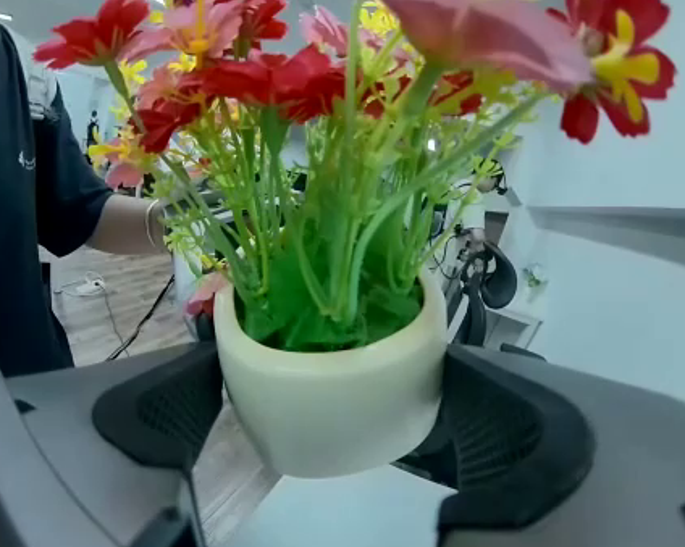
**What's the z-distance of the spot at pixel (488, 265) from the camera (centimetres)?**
78cm.

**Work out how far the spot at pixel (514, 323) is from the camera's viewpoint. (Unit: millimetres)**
1734mm.

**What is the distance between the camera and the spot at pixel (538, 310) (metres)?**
1.56m.

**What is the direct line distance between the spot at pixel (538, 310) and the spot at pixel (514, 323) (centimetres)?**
22cm.

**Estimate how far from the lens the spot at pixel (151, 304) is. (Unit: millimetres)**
1593mm.

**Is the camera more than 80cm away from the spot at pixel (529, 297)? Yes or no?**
Yes.

